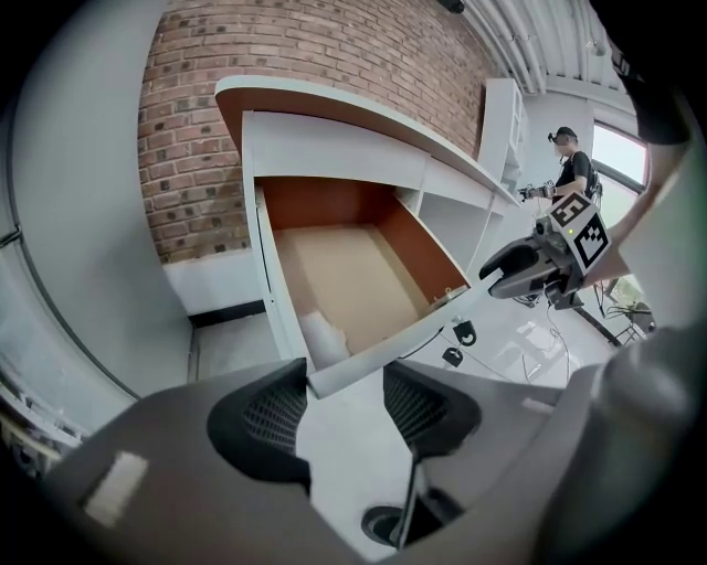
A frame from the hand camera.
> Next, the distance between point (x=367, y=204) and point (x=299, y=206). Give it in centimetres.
15.2 centimetres
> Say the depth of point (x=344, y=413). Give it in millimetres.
504 millimetres
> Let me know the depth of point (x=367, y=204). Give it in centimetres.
36.1 centimetres
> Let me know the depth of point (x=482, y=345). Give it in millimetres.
755 millimetres
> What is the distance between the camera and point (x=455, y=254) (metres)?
0.745 metres
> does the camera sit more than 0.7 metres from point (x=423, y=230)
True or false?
false
